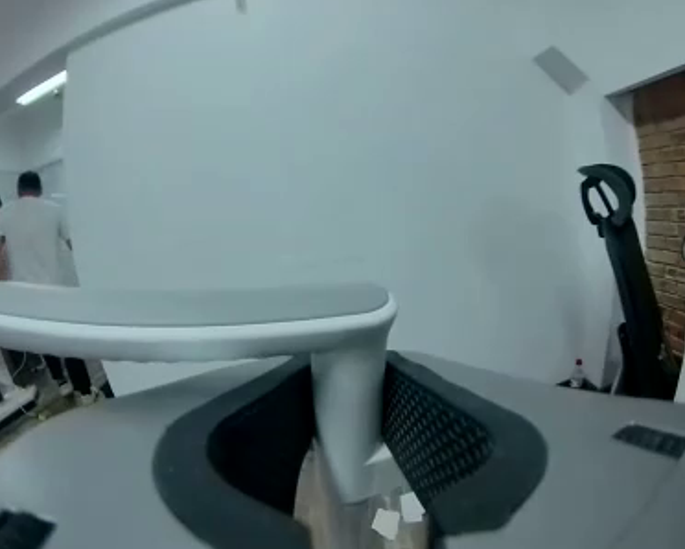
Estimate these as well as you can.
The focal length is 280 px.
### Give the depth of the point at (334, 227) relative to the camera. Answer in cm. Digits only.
100.1

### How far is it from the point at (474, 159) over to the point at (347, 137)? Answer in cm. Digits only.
49.5

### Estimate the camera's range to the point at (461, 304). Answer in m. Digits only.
1.076

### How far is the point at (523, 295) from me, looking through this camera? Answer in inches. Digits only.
42.1

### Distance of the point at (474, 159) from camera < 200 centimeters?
Yes

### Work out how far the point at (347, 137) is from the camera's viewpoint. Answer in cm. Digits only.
91.7

